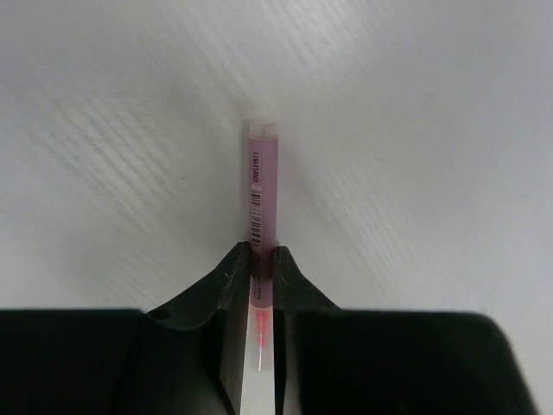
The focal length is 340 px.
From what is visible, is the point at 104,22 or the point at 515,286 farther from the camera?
the point at 515,286

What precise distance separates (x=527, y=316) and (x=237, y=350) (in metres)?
0.181

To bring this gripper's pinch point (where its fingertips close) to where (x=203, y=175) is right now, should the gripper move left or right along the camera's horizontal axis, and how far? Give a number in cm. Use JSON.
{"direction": "left", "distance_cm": 2.3}

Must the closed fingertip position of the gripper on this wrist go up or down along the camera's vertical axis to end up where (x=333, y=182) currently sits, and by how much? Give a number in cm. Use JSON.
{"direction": "up", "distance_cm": 3.0}

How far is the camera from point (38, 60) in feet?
0.377

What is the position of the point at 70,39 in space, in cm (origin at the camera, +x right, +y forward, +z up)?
(-6.9, 11.3, 5.9)

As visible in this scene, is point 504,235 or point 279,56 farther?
point 504,235

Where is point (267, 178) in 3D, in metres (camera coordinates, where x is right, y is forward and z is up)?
(-0.002, 0.131, 0.013)

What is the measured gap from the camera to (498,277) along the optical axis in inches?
6.96

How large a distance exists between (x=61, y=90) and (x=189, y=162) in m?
0.051

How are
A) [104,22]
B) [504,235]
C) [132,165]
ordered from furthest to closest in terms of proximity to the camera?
[504,235], [132,165], [104,22]

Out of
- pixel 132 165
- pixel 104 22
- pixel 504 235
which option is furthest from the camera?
pixel 504 235

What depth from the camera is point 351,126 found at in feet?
0.447

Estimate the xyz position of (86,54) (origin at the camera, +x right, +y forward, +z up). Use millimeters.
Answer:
(-65, 116, 55)

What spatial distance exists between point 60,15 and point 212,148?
65mm

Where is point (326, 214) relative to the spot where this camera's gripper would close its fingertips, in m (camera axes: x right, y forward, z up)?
(0.029, 0.001, 0.016)

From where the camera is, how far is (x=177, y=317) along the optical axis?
71 millimetres

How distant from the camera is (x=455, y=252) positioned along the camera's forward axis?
0.167 m

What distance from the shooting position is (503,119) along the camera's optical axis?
142mm

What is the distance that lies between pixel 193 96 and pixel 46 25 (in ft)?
0.169

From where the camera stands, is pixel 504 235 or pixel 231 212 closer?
pixel 231 212

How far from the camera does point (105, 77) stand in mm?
119

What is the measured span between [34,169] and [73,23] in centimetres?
5.5

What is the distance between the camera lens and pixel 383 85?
0.131 m

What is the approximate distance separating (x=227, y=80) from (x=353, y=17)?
51 mm

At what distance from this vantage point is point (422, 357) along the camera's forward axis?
0.103ft

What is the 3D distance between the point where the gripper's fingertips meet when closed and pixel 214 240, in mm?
21
